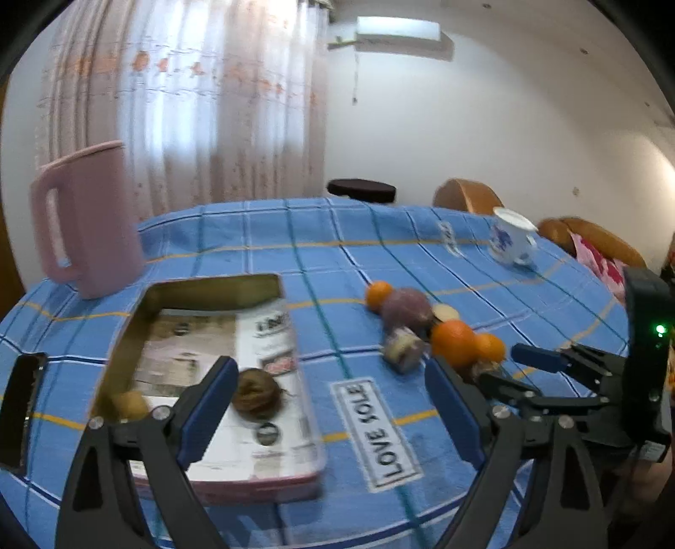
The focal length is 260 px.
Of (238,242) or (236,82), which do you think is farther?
(236,82)

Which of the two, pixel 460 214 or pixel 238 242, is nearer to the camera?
pixel 238 242

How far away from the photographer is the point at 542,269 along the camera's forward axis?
0.41m

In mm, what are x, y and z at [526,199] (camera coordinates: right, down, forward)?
(2082, -945, 2023)

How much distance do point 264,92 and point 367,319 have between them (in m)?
1.73

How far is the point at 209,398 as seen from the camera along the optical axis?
0.08 metres

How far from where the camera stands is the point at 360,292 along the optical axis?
0.32 metres

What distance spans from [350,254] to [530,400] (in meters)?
0.34

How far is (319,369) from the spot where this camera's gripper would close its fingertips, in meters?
0.09

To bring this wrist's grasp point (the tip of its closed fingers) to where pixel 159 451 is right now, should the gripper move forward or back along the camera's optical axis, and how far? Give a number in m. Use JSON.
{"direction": "back", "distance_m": 0.082}

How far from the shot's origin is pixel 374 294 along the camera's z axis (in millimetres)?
280

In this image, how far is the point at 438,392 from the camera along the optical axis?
0.09 metres

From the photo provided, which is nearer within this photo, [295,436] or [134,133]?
[295,436]

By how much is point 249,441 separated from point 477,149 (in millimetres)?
2795

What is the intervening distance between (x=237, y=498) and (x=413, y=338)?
179 millimetres

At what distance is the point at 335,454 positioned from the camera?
14.7 centimetres

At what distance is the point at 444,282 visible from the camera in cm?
35.7

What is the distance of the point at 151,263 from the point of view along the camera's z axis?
353 millimetres

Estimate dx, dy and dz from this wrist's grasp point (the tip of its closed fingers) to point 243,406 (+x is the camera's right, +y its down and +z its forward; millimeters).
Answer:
(-60, 46, 27)

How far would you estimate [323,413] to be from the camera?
176 mm

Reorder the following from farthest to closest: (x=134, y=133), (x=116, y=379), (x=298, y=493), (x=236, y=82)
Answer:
(x=236, y=82)
(x=134, y=133)
(x=116, y=379)
(x=298, y=493)

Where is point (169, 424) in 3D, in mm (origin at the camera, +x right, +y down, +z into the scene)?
(-51, 43, 62)

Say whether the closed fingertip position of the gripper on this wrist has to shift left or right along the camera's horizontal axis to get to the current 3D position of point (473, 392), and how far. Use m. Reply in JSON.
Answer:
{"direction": "right", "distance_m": 0.052}

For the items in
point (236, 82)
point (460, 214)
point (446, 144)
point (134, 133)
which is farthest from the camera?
point (446, 144)

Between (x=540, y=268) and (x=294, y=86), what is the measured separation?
2.10 meters

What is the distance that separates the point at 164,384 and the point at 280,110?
198.3cm

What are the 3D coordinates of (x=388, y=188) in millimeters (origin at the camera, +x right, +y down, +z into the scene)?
(504, -867, 2077)
